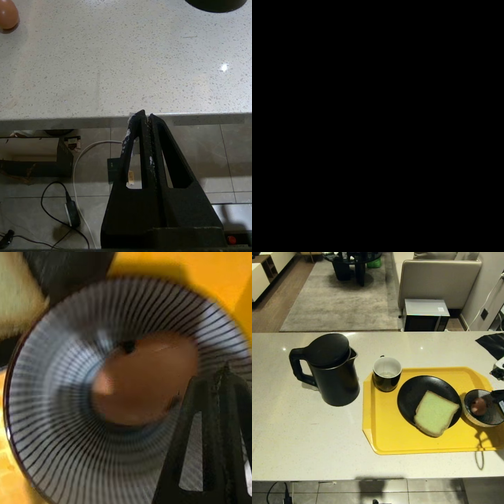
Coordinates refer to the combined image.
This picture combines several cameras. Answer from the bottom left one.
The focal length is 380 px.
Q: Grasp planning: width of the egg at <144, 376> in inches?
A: 1.4 inches
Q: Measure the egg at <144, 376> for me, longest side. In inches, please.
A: 2.2 inches
